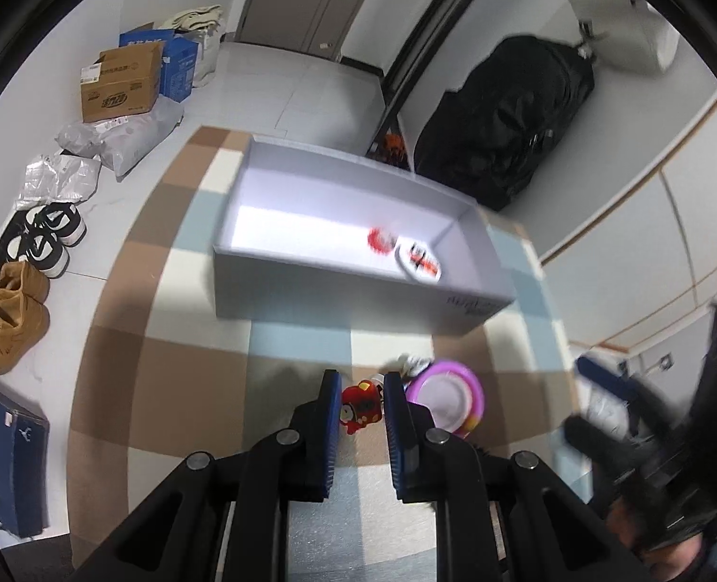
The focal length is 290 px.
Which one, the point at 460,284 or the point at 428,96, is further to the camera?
the point at 428,96

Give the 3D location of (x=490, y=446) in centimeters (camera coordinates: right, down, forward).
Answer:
(9.8, 11.3, 17.9)

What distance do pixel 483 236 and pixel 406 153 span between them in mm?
1016

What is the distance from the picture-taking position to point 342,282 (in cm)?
13.9

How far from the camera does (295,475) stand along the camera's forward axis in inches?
2.58

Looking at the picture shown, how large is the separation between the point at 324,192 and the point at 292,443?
17.4cm

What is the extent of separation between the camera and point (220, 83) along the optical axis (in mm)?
1066

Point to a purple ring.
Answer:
(449, 399)

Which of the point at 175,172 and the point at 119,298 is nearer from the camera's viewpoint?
the point at 119,298

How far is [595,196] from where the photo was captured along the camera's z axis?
1.129 ft

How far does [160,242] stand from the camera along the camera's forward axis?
162 millimetres

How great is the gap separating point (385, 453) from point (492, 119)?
1.651 ft

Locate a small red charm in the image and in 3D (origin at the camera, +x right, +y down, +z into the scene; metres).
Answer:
(359,409), at (0.000, 0.050, 0.119)

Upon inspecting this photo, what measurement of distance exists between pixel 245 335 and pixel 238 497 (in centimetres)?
11.6

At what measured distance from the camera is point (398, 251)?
23.7cm

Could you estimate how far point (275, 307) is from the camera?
6.04 inches

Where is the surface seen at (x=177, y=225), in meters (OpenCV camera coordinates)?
(-0.126, -0.048, 0.174)

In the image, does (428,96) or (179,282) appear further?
(428,96)

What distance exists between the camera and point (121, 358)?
11.9 centimetres
